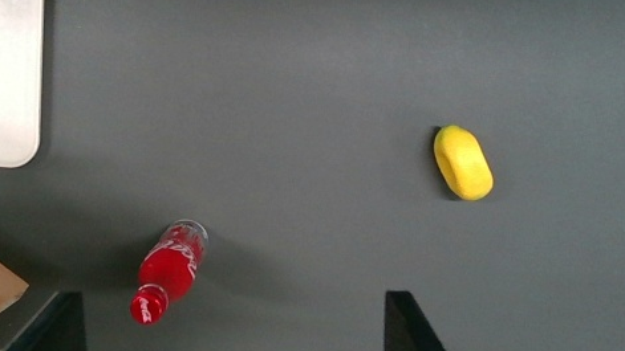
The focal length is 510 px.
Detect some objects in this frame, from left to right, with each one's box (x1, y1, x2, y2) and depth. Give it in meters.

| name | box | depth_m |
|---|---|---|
| red soda bottle | [130, 220, 208, 325] | 0.467 |
| yellow object | [434, 125, 494, 200] | 0.545 |

